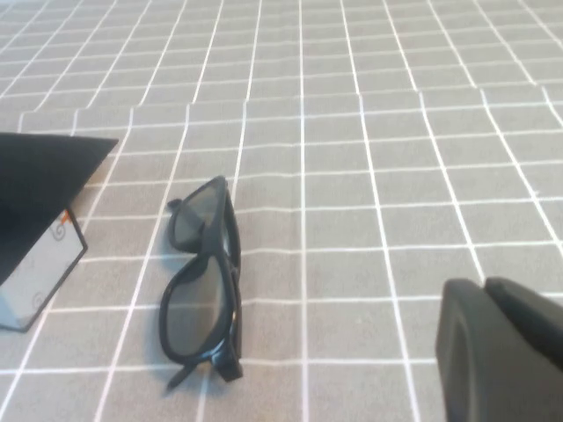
(1) I want to know how far the point at (432, 36) is from the camera.
Solution: Maybe 54.4 centimetres.
(2) So is the case at (40, 221) further from the camera than 70 centimetres, would you say?
Solution: nope
(3) Which one's nearer, the point at (318, 265) or the point at (325, 399)?
Solution: The point at (325, 399), I think.
(4) Check whether the distance from the camera to the point at (478, 209) exceeds 20 centimetres.
Solution: yep
(5) Tell me the distance from the viewpoint to the point at (292, 105).
Solution: Approximately 45.9 centimetres.
(6) What is the distance between the camera and the point at (248, 402)?
Solution: 24.8 centimetres or so.
(7) What's the distance to the point at (413, 350) from the camera position?
Solution: The camera is 26.3 centimetres from the point at (413, 350).
